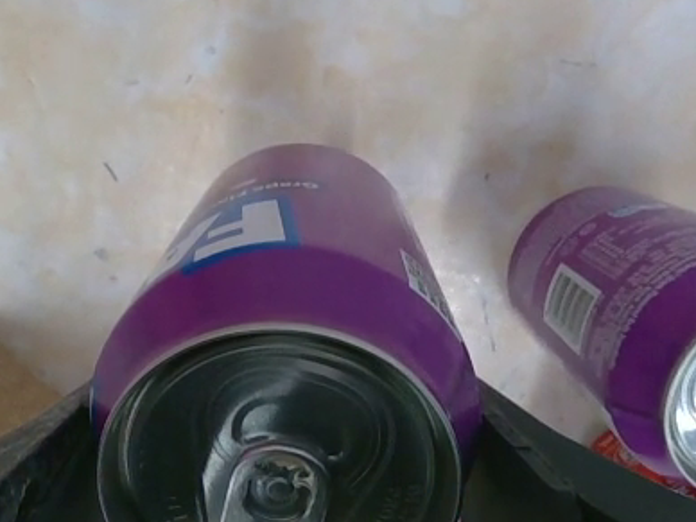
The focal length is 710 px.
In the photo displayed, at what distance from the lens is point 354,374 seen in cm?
10.0

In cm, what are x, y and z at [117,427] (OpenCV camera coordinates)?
(-3.3, 2.4, 9.9)

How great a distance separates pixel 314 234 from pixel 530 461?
0.05 metres

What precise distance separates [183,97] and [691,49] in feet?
0.59

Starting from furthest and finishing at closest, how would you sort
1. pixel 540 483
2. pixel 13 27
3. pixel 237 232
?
pixel 13 27 > pixel 237 232 > pixel 540 483

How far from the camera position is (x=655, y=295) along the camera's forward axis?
172 millimetres

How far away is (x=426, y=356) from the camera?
10.3 cm

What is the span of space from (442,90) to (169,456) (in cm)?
18.4

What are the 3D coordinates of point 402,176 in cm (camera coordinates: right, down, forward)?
(2.0, -3.1, 25.9)

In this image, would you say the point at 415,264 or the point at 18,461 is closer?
the point at 18,461

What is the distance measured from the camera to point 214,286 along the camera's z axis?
0.10 m

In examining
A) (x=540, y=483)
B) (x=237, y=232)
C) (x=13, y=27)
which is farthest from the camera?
(x=13, y=27)

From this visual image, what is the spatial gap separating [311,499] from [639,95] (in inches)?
8.36

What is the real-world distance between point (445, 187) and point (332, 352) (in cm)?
17.2

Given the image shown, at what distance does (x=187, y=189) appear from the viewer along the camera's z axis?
255mm

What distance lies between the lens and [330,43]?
24.5cm

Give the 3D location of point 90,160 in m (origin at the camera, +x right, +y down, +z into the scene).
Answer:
(-0.093, -0.036, 0.249)

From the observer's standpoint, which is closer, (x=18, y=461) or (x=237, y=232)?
(x=18, y=461)

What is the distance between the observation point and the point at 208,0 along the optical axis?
23.9cm

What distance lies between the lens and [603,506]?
77 mm

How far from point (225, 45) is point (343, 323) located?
17.2 cm

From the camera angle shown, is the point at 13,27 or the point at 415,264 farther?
the point at 13,27

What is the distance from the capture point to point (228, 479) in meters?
0.10
